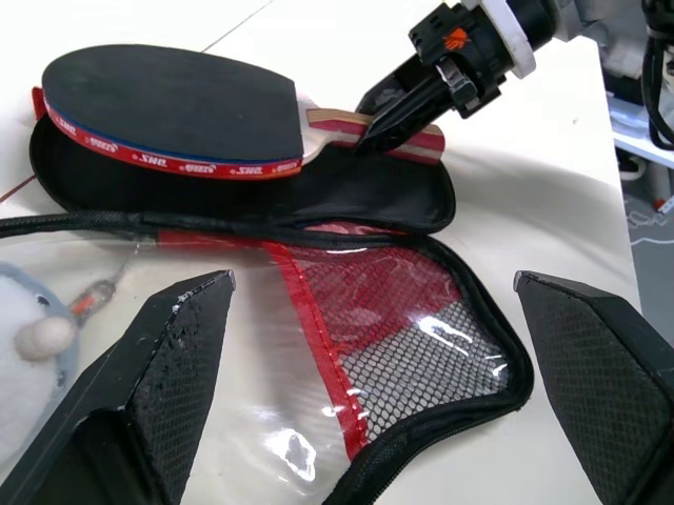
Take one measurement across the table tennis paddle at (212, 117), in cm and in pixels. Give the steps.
True span: about 17.8 cm
Opposite edges: (43, 88), (356, 142)
Span in pixels = sqrt((356 - 43)^2 + (142 - 88)^2) = 318 px
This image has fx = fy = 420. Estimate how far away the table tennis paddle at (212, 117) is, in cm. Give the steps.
Distance = focal length * true span / span in pixels = 420 * 17.8 / 318 = 23.5 cm
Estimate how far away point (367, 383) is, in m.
0.189
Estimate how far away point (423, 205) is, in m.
0.276
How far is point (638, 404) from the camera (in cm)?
6.0
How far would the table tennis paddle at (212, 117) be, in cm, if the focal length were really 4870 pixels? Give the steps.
Distance = focal length * true span / span in pixels = 4870 * 17.8 / 318 = 272.6 cm
